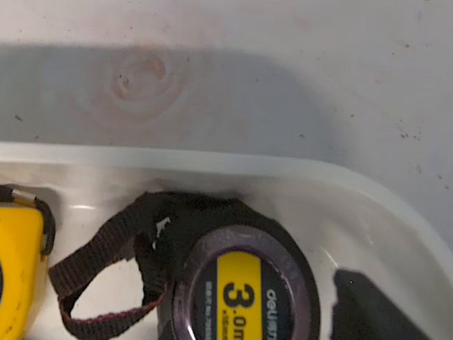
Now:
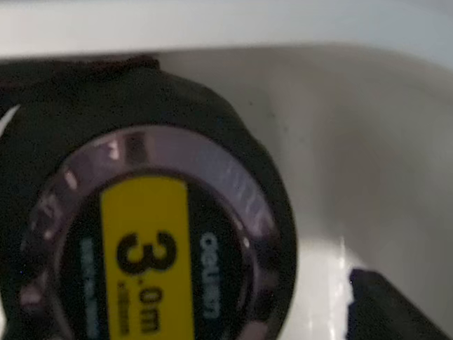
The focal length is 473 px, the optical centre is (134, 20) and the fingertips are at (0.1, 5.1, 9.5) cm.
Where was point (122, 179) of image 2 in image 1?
[229, 250]
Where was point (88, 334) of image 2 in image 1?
[205, 339]
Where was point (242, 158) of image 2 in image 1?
[290, 250]
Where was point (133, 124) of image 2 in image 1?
[235, 223]
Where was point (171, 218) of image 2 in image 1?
[252, 277]
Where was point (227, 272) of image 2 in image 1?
[280, 315]
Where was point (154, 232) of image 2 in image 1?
[243, 284]
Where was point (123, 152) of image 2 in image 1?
[230, 236]
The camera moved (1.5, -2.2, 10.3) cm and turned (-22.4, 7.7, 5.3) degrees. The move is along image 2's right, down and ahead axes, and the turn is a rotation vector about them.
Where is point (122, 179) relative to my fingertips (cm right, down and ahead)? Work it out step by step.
Match in image 1: (229, 250)
Lens distortion: small, but non-square pixels can throw off triangulation
Depth by eye ≈ 8.1 cm
Right of the camera ≈ -0.2 cm
Down from the camera ≈ 2.5 cm
From the fingertips = (right, down, depth) - fingertips = (-0.2, 2.5, 8.1) - (0.1, 5.1, 9.5) = (-0.3, -2.6, -1.4) cm
Would closing now pinch that exact spot? no
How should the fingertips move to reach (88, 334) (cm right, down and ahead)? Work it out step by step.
Match in image 1: (205, 339)
Lens distortion: small
Corrected for the turn = (205, 339) rotated by (22.4, -7.7, -5.3) degrees = (151, 111)
Shift in y = 111 - 334 = -223 px
Pixels from centre = 111 - 20 = 91 px
Depth = (focal length * move down - pixels from centre * move ahead) / shift = (473 * (-2.2) - 91 * 10.3) / (-223) = (-1040.6 - 937.3) / (-223) = -1977.9 / (-223) = 8.9 cm
Right of the camera ≈ -0.9 cm
Down from the camera ≈ 5.5 cm
From the fingertips = (right, down, depth) - fingertips = (-0.9, 5.5, 8.9) - (0.1, 5.1, 9.5) = (-1.0, 0.4, -0.6) cm
Would closing now pinch that exact spot? yes
